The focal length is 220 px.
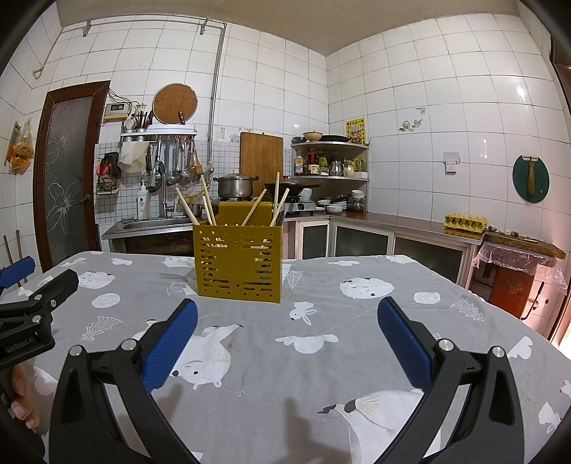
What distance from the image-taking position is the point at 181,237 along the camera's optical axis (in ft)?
3.80

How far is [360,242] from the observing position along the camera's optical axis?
1495 mm

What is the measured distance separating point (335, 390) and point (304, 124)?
235.1 cm

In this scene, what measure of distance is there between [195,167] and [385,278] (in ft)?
5.03

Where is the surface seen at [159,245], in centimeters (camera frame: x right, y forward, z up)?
(-70.7, 107.8, -6.0)

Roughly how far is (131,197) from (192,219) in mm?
1417

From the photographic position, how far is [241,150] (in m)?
1.77

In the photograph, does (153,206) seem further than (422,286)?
Yes

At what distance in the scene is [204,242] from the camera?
35.8cm

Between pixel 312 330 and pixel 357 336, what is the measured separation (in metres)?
0.06

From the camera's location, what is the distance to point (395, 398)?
15.1 centimetres

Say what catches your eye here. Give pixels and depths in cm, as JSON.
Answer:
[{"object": "egg tray", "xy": [466, 221], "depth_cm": 106.6}]

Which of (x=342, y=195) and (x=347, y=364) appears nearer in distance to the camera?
(x=347, y=364)

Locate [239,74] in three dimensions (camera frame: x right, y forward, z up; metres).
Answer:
(-0.429, 1.610, 1.475)

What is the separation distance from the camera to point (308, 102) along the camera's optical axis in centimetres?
210.6

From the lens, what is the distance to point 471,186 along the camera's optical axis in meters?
1.19

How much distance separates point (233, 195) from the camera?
1426mm

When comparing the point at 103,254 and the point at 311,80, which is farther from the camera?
the point at 311,80
